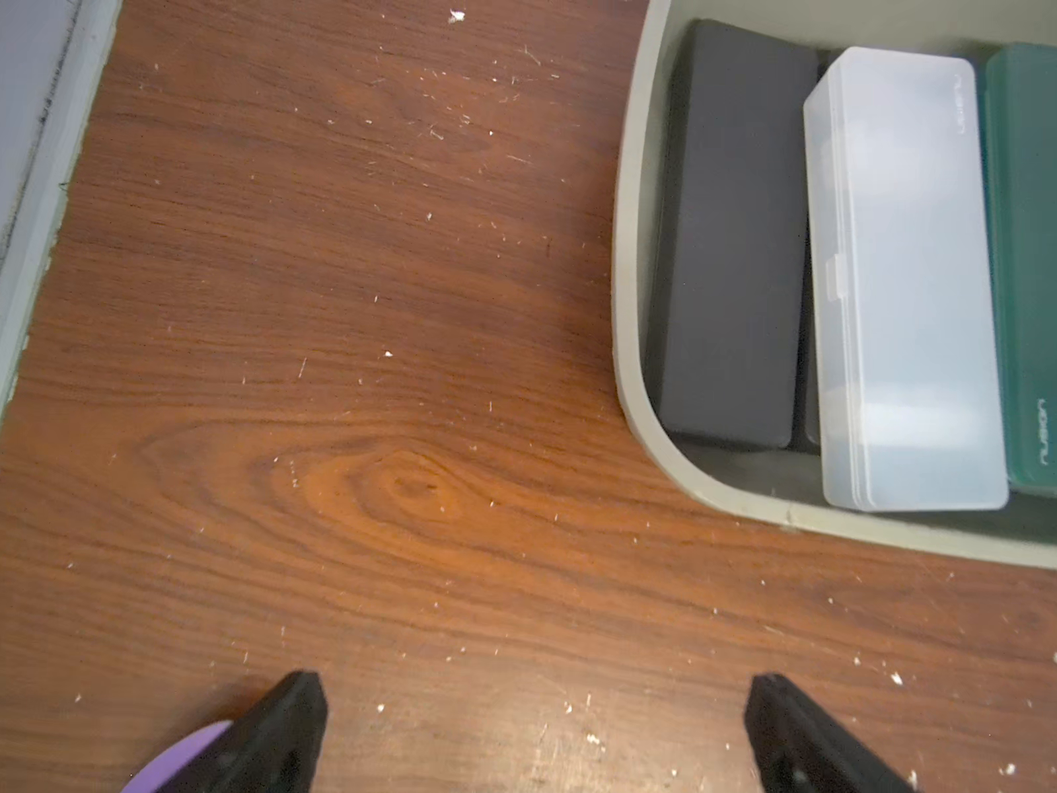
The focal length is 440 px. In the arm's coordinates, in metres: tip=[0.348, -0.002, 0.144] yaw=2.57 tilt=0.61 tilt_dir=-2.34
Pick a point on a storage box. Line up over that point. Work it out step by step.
Storage box: pixel (906, 345)
Spot straight below the gripper: (499, 559)
Gap right in the image ≈ 0.182 m
Gap up in the image ≈ 0.094 m
Image right, in the arm's axes = (cos(yaw), sin(yaw)) = (cos(2.57), sin(2.57)) = (-0.841, 0.541)
Image up, in the arm's axes = (-sin(yaw), cos(yaw)) = (-0.541, -0.841)
Move = gap right * image right + gap up * image up = 0.182 * (-0.841, 0.541) + 0.094 * (-0.541, -0.841) = (-0.204, 0.019) m
New position = tip + move = (0.348, -0.002) + (-0.204, 0.019) = (0.144, 0.017) m
Length of the move = sqrt((-0.204)^2 + 0.019^2) = 0.205 m
Lined up to begin with (within 0.02 m)? 0.205 >= 0.02, so no
